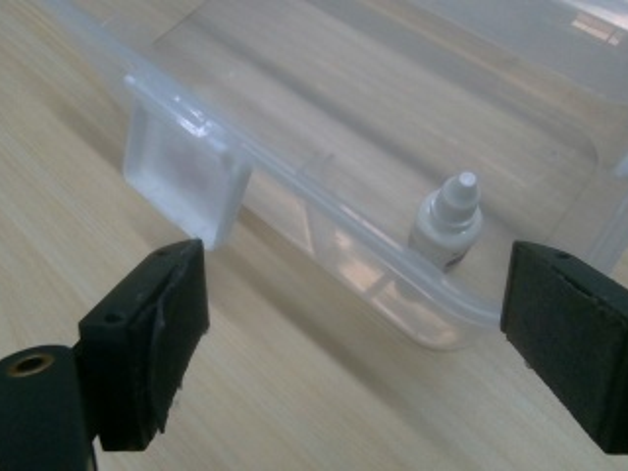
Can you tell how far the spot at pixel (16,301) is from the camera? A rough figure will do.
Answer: 25 cm
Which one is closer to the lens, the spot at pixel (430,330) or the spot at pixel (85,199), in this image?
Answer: The spot at pixel (430,330)
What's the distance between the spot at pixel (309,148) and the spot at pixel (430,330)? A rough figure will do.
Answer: 14 cm
